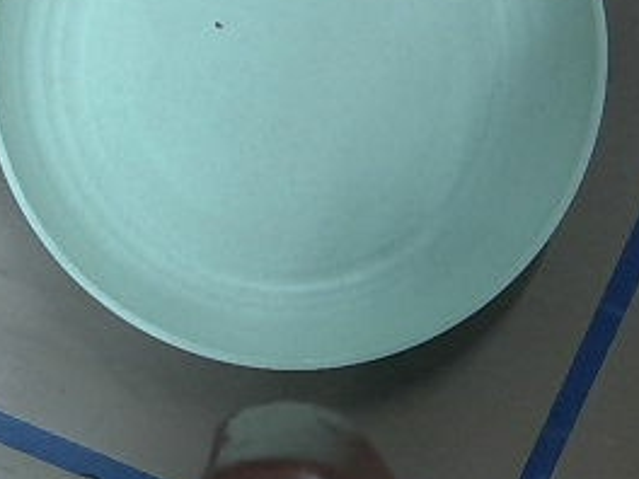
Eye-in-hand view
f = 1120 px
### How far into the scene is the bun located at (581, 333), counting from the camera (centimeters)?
Can't see any bun

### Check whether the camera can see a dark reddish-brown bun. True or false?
False

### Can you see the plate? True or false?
True

